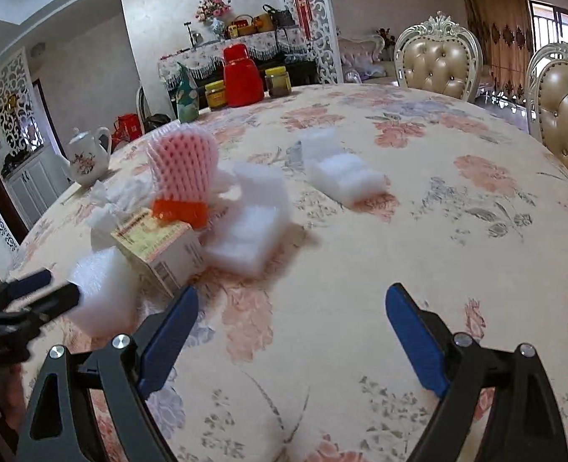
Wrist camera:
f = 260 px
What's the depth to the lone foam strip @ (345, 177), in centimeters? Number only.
26.2

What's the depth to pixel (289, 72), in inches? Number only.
92.2

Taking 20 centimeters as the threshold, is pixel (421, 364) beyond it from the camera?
No

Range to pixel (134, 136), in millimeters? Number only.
2423

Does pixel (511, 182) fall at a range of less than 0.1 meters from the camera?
No

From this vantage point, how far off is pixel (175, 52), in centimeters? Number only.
208.3

